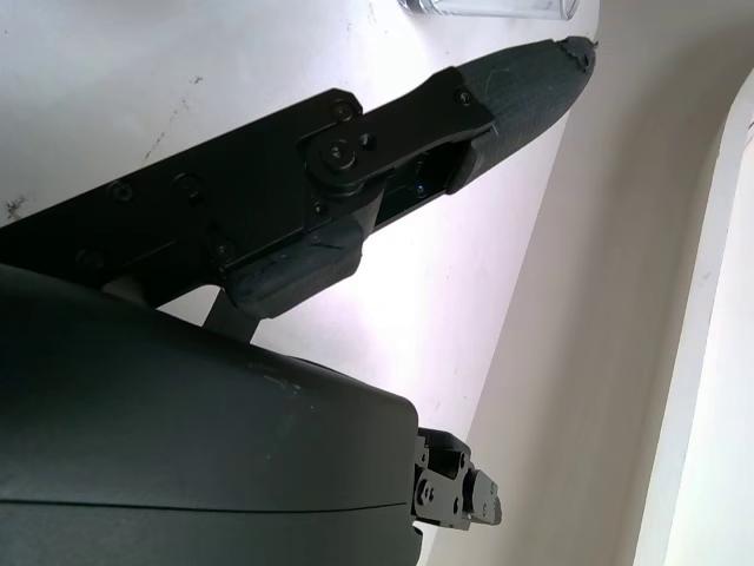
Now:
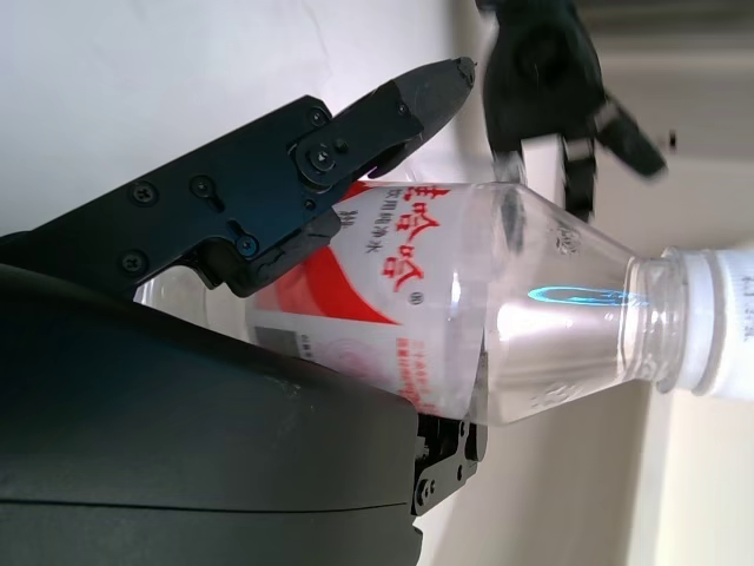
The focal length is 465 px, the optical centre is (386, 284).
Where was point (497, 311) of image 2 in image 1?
out of view
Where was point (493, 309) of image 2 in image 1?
out of view
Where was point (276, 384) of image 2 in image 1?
on the gripper
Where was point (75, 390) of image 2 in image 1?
on the gripper
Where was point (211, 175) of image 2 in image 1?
on the gripper
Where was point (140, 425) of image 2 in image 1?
on the gripper
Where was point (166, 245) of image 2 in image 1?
on the gripper
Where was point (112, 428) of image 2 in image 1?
on the gripper
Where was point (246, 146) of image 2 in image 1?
on the gripper
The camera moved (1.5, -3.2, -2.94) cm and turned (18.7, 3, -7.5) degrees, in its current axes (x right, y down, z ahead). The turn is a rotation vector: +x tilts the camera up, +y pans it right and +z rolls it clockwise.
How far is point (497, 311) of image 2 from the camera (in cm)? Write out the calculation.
In image 1: out of view, so can't triangulate
Estimated depth ≈ 8.4 cm
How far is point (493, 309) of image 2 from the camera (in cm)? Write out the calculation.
In image 1: out of view, so can't triangulate
Estimated depth ≈ 8.4 cm
